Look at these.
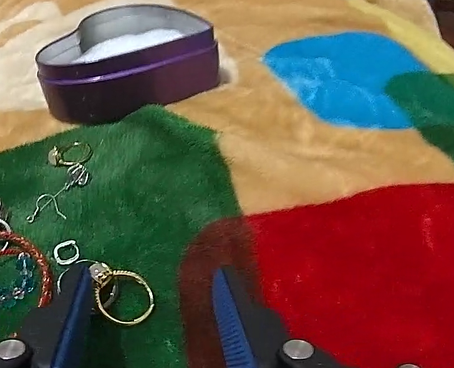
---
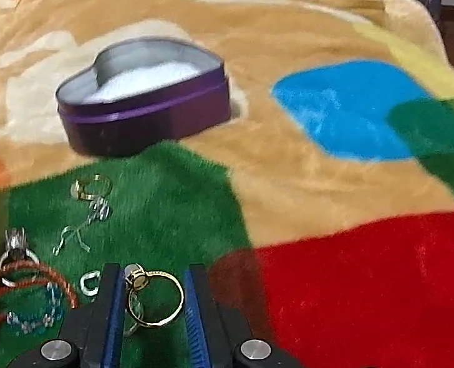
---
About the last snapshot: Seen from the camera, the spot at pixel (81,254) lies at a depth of 16 cm.
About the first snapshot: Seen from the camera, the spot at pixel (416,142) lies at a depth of 17 cm.
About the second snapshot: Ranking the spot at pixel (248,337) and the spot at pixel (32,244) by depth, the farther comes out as the spot at pixel (32,244).
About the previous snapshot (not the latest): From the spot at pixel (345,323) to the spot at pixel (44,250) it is 11 cm.
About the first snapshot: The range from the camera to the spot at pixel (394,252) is 13 cm.
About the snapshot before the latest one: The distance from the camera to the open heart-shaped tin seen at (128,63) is 18 cm.
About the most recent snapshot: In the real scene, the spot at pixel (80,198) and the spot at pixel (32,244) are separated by 4 cm, point to point.
